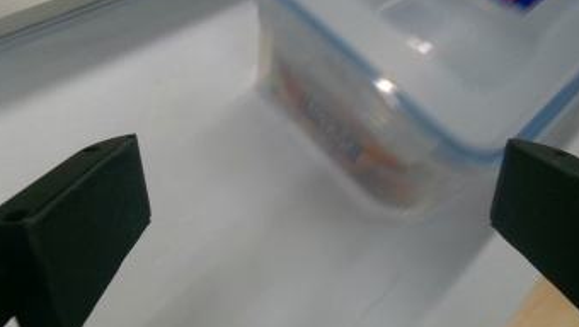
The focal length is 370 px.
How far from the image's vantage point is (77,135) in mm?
172

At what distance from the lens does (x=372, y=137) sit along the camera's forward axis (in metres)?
0.14

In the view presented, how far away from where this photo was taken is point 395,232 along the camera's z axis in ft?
0.56

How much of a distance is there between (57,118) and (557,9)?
9.02 inches

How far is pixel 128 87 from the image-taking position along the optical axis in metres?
0.19

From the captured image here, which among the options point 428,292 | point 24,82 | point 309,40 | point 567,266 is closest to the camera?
point 567,266

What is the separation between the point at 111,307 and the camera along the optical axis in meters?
0.14

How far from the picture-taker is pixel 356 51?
127 mm

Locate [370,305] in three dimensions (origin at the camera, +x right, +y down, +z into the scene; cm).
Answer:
(3.3, 5.9, 15.2)

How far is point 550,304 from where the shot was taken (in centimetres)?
16.8

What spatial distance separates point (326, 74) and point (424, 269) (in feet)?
0.32

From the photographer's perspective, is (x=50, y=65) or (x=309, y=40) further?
(x=50, y=65)

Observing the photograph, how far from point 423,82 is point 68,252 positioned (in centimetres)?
11.1

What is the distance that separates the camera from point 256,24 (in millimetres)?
225

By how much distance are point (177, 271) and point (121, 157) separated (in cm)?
7.9

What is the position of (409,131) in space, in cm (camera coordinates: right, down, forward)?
(4.0, -1.1, 12.3)

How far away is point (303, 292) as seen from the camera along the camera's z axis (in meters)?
0.15

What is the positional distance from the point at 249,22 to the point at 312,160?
0.10 metres

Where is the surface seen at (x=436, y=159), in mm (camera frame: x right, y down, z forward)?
(48, -1, 120)

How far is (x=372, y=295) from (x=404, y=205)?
46 mm

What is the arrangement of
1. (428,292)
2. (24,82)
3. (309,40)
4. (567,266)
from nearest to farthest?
(567,266)
(309,40)
(428,292)
(24,82)

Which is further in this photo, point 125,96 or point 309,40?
point 125,96

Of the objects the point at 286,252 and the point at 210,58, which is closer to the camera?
the point at 286,252
